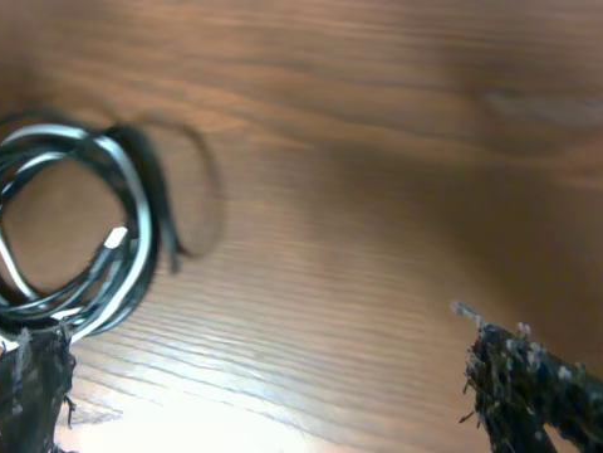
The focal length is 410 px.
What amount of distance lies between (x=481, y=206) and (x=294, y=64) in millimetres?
142

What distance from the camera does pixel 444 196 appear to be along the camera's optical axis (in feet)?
0.81

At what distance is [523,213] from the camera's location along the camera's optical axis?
0.25 metres

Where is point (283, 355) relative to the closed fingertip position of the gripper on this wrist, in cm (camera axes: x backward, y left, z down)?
(-14.1, 0.1, 4.0)

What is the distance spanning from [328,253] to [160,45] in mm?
176

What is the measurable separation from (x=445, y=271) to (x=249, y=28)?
19.5cm

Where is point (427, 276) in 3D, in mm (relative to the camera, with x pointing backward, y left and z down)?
(-241, -71, 28)

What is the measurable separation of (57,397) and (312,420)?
17.1cm

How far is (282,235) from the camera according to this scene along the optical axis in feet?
0.80

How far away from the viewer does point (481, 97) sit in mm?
256

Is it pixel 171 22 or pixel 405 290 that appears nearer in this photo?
pixel 405 290

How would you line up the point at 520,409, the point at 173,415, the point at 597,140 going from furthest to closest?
1. the point at 597,140
2. the point at 173,415
3. the point at 520,409

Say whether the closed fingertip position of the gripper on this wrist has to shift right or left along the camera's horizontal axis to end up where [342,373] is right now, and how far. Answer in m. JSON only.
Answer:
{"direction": "right", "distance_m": 0.032}

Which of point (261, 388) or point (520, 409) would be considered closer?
point (520, 409)

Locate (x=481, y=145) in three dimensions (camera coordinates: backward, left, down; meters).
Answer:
(-0.252, -0.106, -0.048)

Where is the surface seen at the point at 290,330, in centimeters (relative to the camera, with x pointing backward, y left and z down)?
(-23.7, 0.7, 6.0)

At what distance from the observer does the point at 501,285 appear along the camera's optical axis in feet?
0.79

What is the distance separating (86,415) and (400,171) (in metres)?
0.24

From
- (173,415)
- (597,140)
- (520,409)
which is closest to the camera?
(520,409)

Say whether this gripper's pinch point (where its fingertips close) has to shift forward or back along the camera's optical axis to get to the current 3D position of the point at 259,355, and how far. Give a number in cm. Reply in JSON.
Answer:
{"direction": "forward", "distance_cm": 14.1}

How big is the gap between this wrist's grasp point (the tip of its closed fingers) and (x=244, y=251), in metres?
0.15

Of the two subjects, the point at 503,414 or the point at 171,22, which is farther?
the point at 171,22

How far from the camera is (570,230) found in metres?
0.24

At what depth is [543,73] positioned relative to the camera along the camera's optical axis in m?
0.26

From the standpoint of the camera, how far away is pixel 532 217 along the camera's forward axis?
0.25 meters

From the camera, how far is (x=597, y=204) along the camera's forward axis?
24.6cm

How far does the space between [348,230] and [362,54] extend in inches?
4.41
